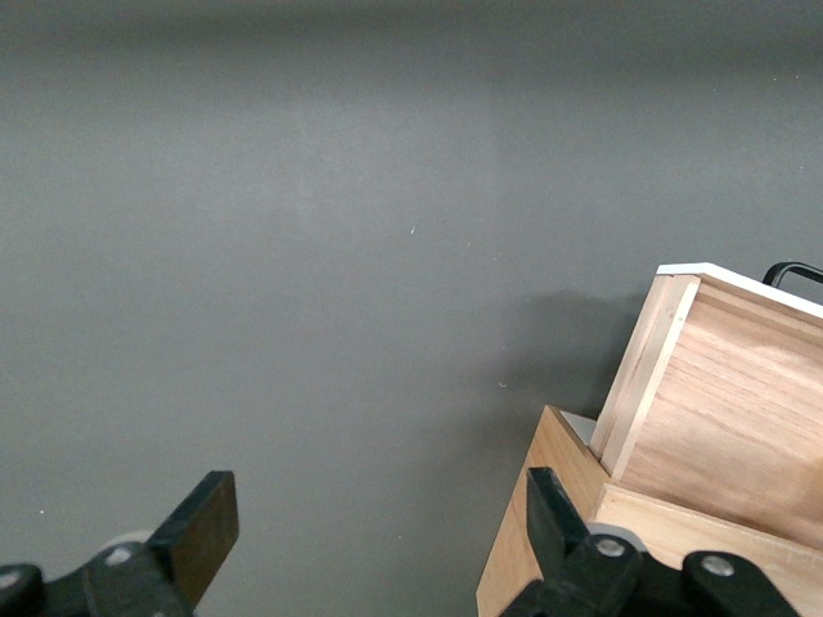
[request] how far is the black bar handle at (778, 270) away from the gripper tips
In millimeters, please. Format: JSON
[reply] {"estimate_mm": 406}
